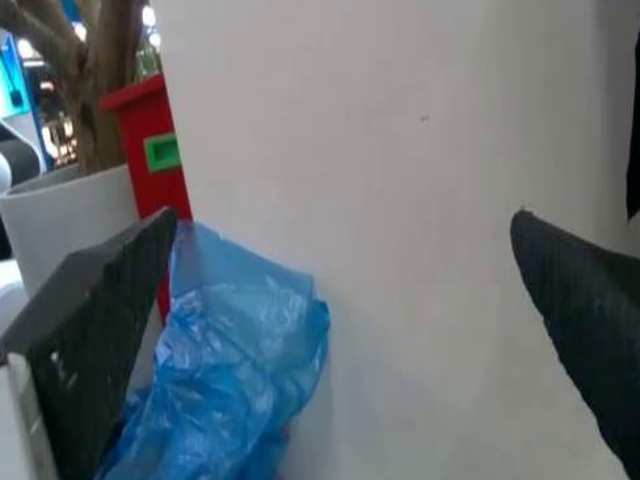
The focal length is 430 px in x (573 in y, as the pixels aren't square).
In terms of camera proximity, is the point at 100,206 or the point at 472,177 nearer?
the point at 472,177

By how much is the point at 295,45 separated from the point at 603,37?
285mm

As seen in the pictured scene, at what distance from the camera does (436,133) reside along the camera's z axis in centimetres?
43.0

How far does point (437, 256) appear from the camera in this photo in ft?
1.513

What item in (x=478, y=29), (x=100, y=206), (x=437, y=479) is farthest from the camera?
(x=100, y=206)

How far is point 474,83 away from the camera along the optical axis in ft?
1.355

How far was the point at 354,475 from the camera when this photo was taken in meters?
0.547

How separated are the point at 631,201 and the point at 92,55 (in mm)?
888

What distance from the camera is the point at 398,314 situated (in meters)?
0.485

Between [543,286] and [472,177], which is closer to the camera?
[543,286]

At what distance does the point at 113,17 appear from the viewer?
2.637ft

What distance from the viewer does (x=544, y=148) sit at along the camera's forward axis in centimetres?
41.7

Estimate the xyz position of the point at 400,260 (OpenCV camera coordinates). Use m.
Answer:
(0.088, 0.017, 0.469)

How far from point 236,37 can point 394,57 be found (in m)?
0.162

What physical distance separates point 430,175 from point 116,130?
2.180ft

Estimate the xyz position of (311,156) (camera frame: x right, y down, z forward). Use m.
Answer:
(-0.009, -0.067, 0.456)

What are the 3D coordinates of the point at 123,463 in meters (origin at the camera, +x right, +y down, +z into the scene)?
(-0.169, 0.144, 0.365)

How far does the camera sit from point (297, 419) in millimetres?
535

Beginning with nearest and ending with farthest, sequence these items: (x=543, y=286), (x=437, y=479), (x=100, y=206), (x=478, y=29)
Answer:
(x=543, y=286), (x=478, y=29), (x=437, y=479), (x=100, y=206)

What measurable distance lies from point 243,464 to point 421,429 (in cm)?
23.1

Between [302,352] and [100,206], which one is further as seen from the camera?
[100,206]

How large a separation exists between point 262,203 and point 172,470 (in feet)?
0.722

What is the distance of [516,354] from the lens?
474mm
